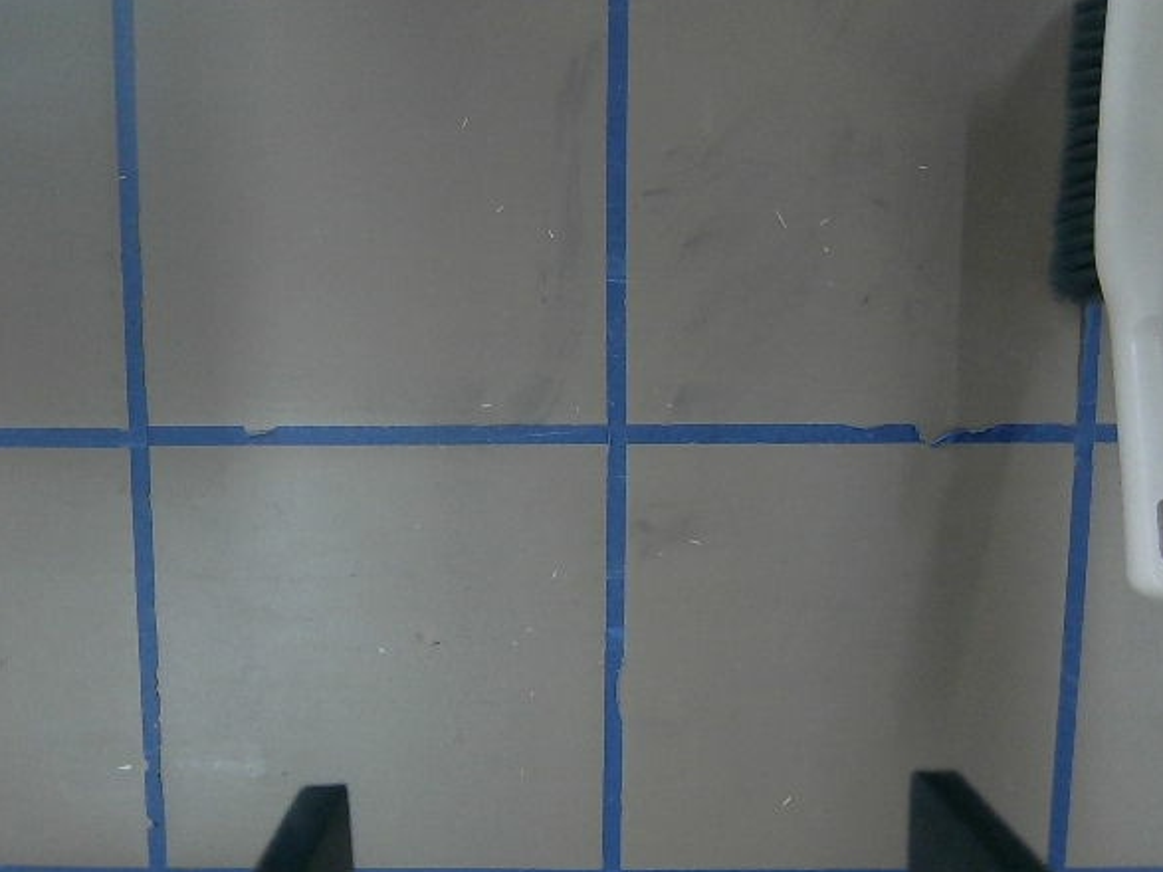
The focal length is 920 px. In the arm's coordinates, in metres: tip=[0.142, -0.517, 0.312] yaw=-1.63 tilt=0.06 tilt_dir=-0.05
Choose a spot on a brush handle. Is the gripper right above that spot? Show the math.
Brush handle: pixel (1152, 450)
Where the gripper would land: (584, 556)
Gap right in the image: about 0.242 m
Gap up in the image: about 0.051 m
Image right, in the arm's axes = (cos(yaw), sin(yaw)) = (cos(-1.63), sin(-1.63)) = (-0.059, -0.998)
Image up, in the arm's axes = (-sin(yaw), cos(yaw)) = (0.998, -0.059)
Move = gap right * image right + gap up * image up = 0.242 * (-0.059, -0.998) + 0.051 * (0.998, -0.059) = (0.037, -0.245) m
New position = tip + move = (0.142, -0.517) + (0.037, -0.245) = (0.179, -0.762) m
Length of the move = sqrt(0.037^2 + (-0.245)^2) = 0.248 m
Lined up (within 0.02 m)? 0.248 >= 0.02, so no
